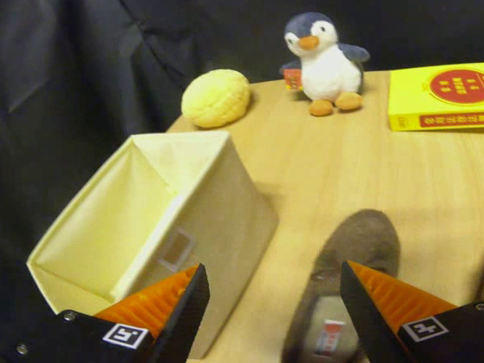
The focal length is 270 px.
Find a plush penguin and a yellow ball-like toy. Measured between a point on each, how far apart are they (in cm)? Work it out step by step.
Plush penguin: at (323, 63), depth ≈ 47.8 cm
Yellow ball-like toy: at (216, 98), depth ≈ 55.5 cm
Offset in the image plane ≈ 22.7 cm
Depth offset = 55.5 - 47.8 = 7.7 cm
Distance = √(offset in the image plane² + depth offset²) = √(22.7² + 7.7²) = 24.0 cm
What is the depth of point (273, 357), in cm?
21.7
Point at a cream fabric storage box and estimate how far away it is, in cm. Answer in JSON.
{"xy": [149, 222], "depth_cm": 40.0}
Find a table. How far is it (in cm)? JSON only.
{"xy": [444, 198], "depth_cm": 30.3}
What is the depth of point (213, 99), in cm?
55.5
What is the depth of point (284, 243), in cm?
33.9
